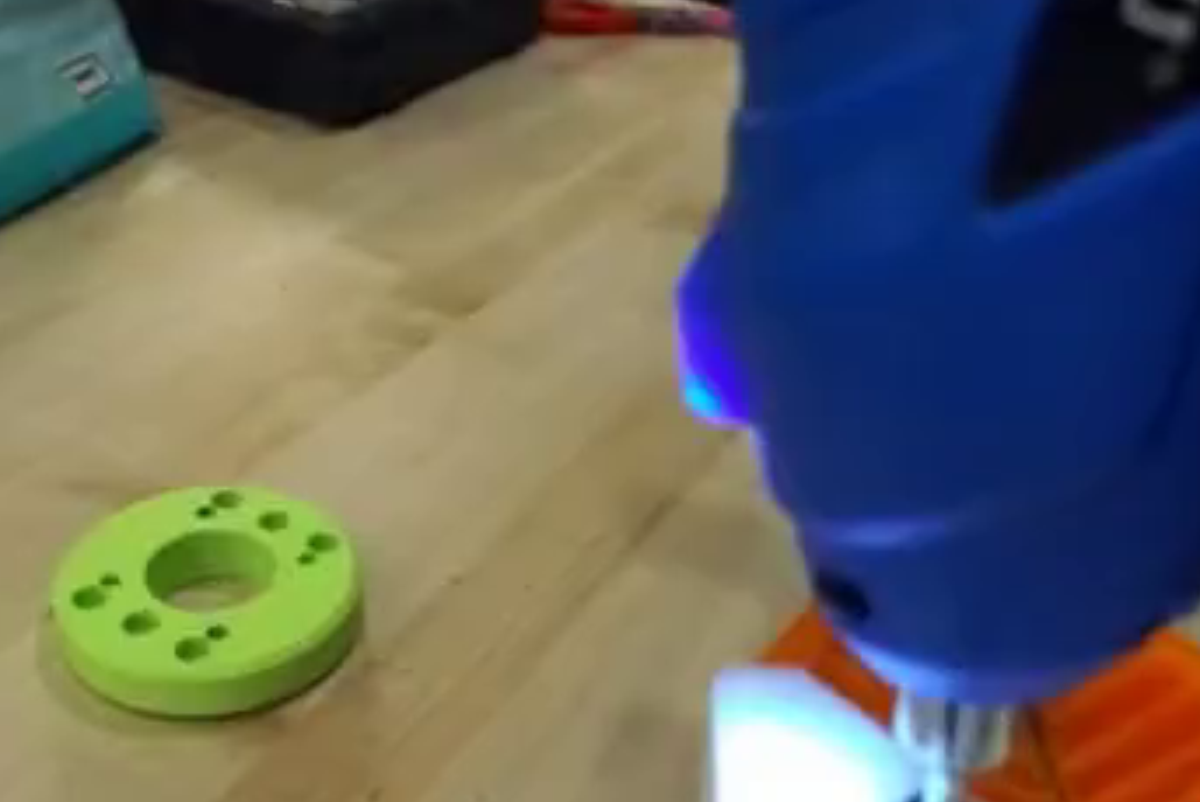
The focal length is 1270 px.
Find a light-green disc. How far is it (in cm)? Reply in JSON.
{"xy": [239, 548], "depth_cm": 40.2}
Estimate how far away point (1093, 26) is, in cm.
10.2
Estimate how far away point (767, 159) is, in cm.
11.8
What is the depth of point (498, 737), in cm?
37.4
